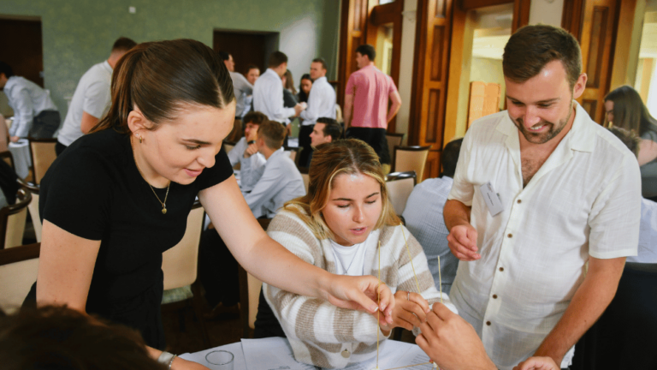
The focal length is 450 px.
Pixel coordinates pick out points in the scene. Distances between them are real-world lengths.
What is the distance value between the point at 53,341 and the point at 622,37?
199 inches

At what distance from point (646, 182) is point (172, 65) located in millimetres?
3321

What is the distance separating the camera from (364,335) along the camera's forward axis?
4.12 ft

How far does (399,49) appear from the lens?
7395 mm

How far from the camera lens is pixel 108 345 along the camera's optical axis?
0.43 m

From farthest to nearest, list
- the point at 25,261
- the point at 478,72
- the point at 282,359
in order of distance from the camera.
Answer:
1. the point at 478,72
2. the point at 25,261
3. the point at 282,359

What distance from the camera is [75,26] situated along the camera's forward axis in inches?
318

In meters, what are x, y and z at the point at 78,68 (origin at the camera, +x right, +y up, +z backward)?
(-4.57, 2.13, -8.18)

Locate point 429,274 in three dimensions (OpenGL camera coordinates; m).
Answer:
(0.36, -0.32, -1.60)

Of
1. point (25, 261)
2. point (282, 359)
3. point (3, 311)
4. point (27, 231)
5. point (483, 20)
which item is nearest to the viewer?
point (3, 311)

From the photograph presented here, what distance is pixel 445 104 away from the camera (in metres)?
6.69

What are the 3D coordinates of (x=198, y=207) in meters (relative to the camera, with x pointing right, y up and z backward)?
(-0.70, -0.12, -2.42)

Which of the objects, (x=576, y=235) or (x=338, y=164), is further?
(x=338, y=164)

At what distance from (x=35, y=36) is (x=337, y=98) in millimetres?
6012

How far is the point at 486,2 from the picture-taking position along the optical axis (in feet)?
19.1

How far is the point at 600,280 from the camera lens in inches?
51.3

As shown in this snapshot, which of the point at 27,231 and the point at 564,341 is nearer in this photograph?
the point at 564,341

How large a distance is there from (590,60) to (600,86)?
0.26m

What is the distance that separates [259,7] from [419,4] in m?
3.75

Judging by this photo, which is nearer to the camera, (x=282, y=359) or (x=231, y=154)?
(x=282, y=359)

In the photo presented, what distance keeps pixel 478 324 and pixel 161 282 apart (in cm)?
110

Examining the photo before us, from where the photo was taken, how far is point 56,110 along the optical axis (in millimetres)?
7371

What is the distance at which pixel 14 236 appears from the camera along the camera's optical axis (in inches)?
92.6
